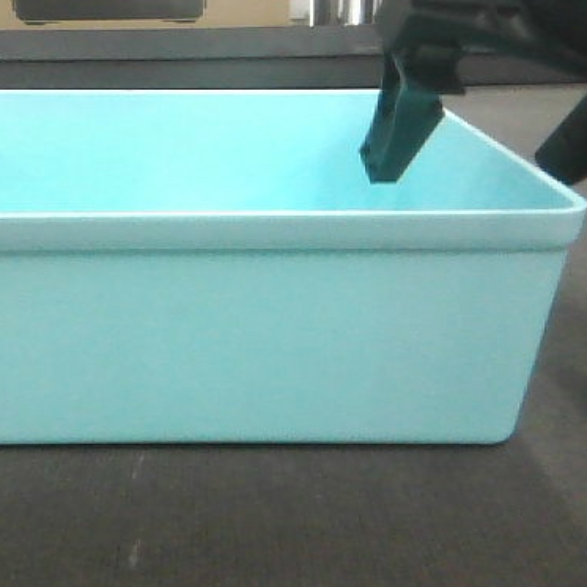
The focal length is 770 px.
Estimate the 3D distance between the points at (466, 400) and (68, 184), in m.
0.295
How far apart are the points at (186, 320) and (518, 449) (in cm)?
14.4
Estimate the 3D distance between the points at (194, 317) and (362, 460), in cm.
8.9
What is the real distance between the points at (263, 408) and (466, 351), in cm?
7.9
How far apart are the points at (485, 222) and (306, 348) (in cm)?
7.7
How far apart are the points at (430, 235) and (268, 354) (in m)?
0.073
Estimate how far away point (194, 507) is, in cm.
28.1
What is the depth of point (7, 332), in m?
0.287
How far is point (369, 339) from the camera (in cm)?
28.6
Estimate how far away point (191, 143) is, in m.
0.490
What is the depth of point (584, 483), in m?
0.288
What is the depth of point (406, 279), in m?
0.276
